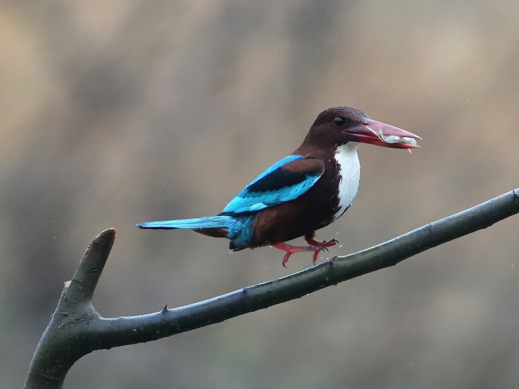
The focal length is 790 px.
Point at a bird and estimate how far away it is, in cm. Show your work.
Position in the image: (299, 187)
Endpoints: (139, 226), (396, 127)
Size in the image = sqrt((396 - 139)^2 + (226 - 127)^2) = 275 px
Physical size ≈ 22.5 cm
Distance = focal length * physical size / size in the image = 790 * 22.5 / 275 = 64.6 cm
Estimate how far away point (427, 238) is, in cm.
59.6
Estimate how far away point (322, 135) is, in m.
0.654
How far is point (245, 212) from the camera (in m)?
0.656
